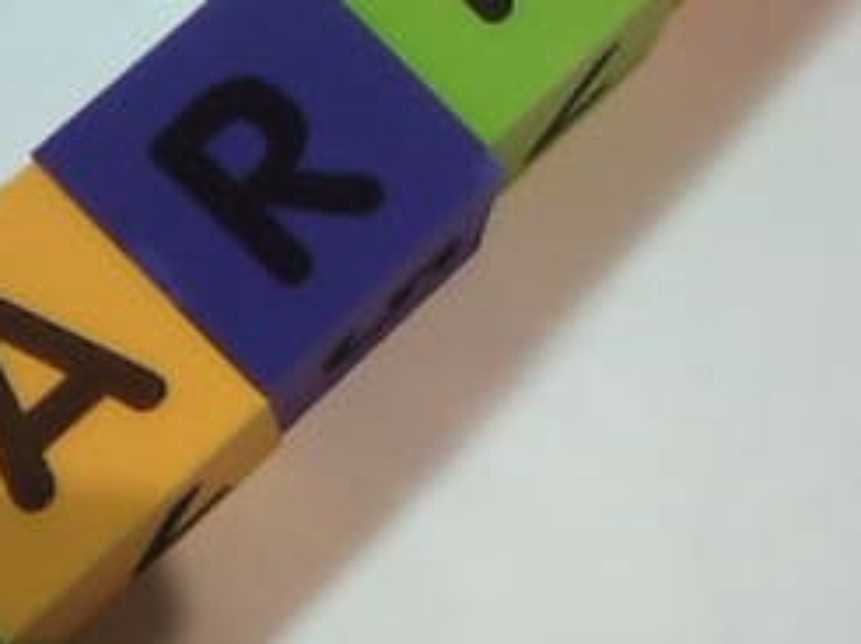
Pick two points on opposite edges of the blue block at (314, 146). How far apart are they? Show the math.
Physical size ≈ 4.5 cm
Edge pixels: (164, 286), (403, 64)
Apparent size = √((403 − 164)² + (286 − 64)²) = 326 px
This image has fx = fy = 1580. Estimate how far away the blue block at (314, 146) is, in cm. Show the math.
Depth = focal length × physical size ÷ apparent size = 1580 × 4.5 ÷ 326 = 21.8 cm
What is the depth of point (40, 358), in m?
0.21
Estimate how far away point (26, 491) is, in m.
0.20
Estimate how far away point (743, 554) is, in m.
0.29
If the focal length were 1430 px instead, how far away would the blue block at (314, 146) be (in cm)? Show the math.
Depth = focal length × physical size ÷ apparent size = 1430 × 4.5 ÷ 326 = 19.7 cm
